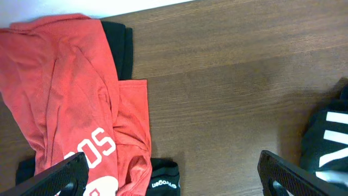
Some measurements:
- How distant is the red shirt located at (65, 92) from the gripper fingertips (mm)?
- My estimate: 325 millimeters.
